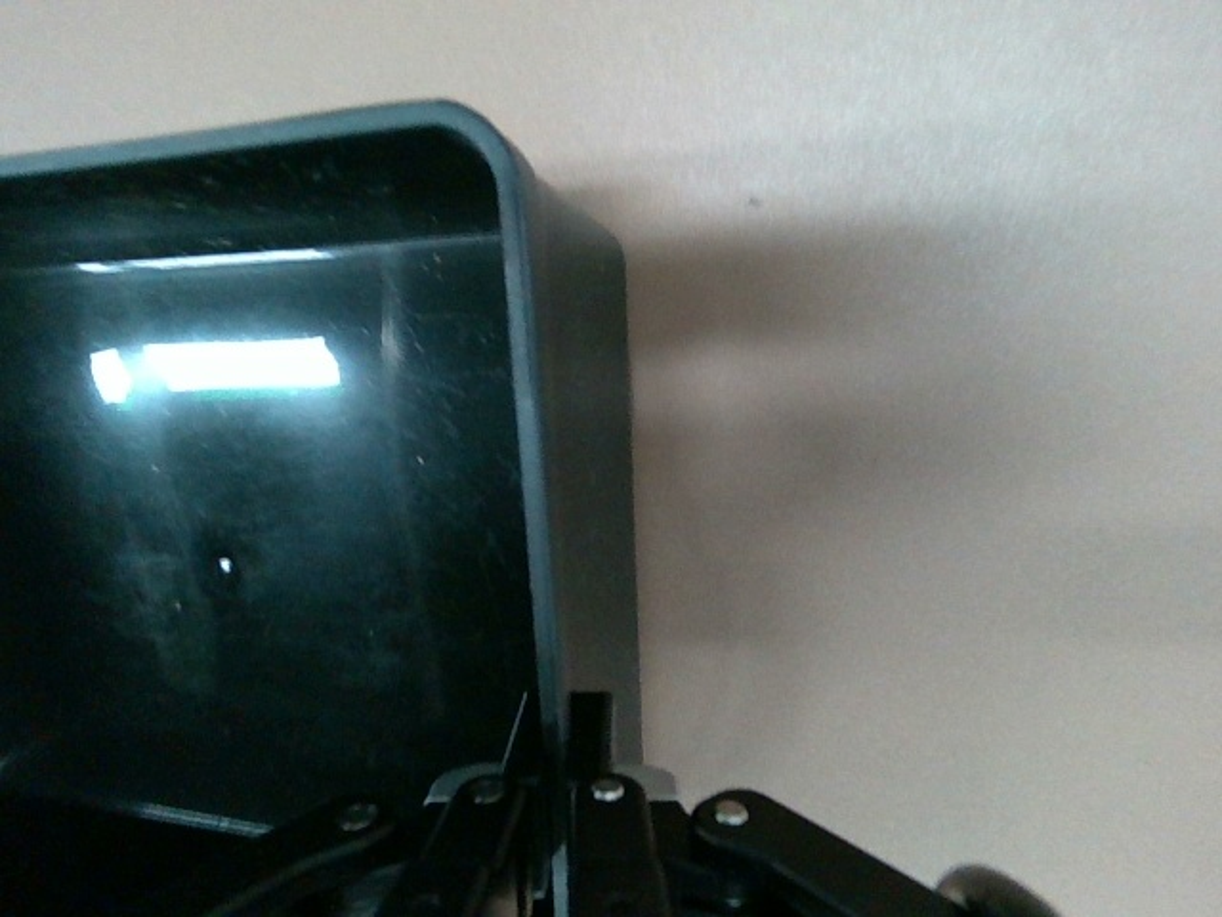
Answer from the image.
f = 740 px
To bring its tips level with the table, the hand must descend 3.1 inches.
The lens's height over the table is 8.2 inches.
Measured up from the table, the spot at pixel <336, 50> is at 0.0 inches.
